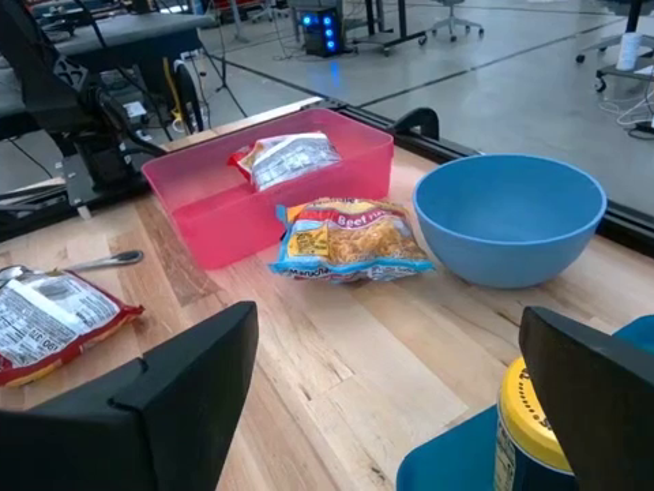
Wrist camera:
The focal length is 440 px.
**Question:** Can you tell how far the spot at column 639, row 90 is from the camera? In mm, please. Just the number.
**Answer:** 2881

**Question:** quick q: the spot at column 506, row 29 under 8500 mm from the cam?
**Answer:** Yes.

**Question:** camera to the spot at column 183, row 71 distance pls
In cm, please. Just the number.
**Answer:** 147.9

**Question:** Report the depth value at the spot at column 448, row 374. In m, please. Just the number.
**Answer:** 0.309

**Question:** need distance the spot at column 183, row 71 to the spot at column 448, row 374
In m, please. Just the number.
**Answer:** 1.454

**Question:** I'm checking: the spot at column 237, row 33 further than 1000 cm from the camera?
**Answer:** No.

